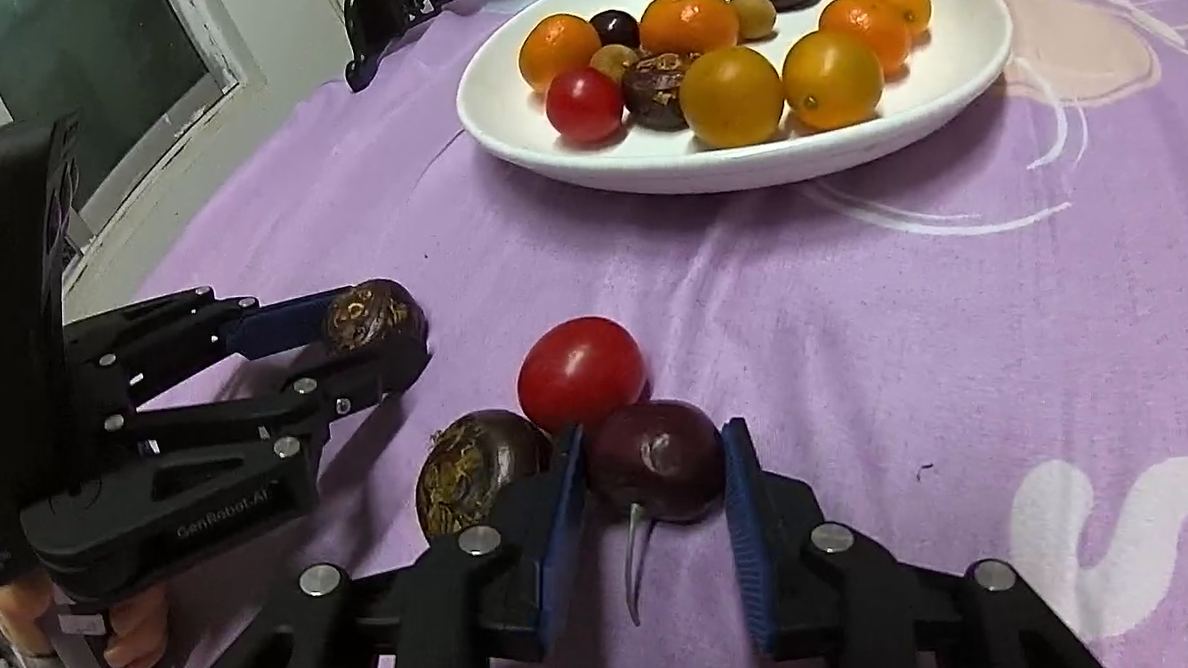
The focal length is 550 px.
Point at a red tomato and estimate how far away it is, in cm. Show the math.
Pixel: (583, 369)
Endpoints: (522, 407), (634, 341)
Size in pixels = √((634 - 522)² + (407 - 341)²) = 130 px
Physical size ≈ 3.2 cm
Depth = focal length · physical size / size in pixels = 550 · 3.2 / 130 = 13.5 cm
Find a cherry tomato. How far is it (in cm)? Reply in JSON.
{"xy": [583, 100], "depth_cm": 19.8}
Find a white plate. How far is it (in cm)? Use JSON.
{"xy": [964, 56], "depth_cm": 18.5}
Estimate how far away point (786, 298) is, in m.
0.153
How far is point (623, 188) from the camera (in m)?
0.172
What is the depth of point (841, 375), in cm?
13.3
